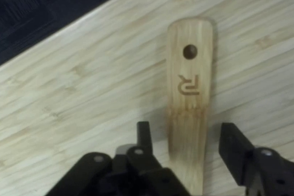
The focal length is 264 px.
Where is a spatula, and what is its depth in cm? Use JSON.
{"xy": [188, 102], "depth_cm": 15.2}
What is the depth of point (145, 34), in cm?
15.2
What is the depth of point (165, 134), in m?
0.185
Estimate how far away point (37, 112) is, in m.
0.179
